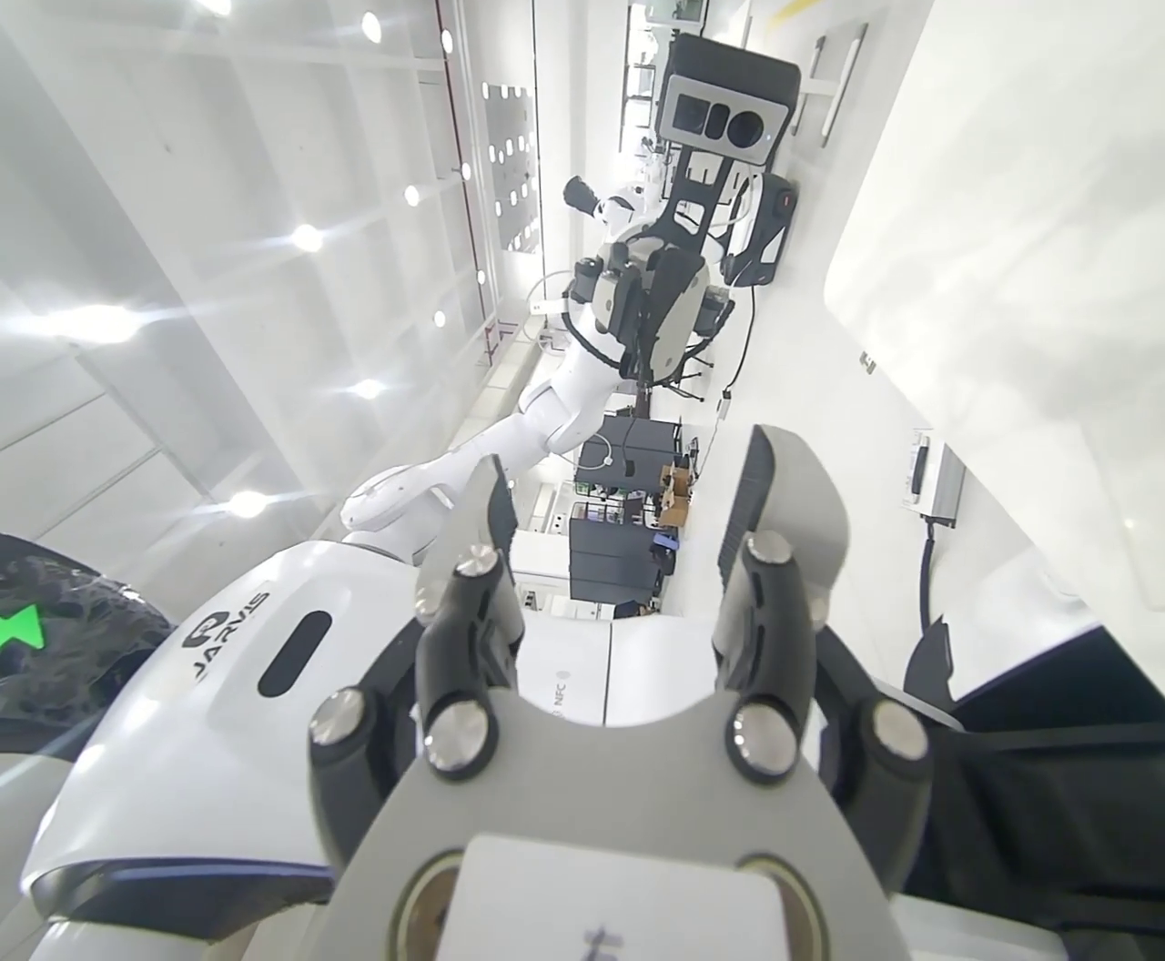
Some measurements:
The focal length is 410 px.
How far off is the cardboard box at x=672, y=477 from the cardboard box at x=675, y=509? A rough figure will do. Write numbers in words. Forty centimetres
